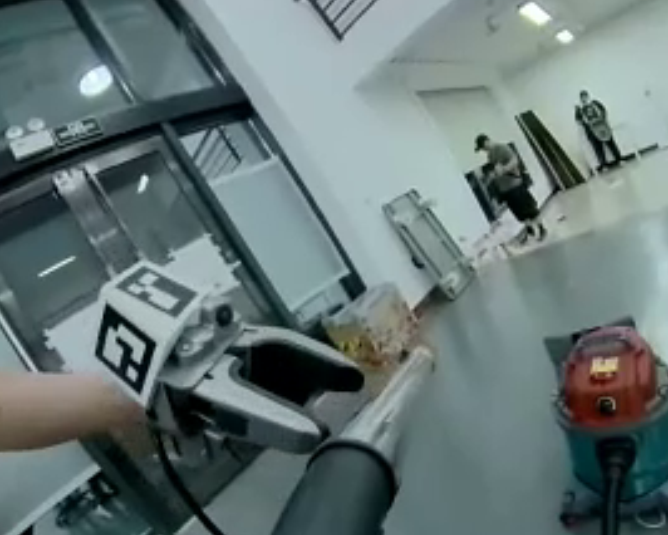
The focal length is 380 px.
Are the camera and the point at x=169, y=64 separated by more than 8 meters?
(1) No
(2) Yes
1
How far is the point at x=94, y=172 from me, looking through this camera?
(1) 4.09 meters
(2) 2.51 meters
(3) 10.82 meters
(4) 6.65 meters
2
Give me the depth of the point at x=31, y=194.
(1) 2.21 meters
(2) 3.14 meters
1
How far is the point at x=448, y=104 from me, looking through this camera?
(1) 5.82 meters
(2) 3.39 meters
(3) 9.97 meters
1
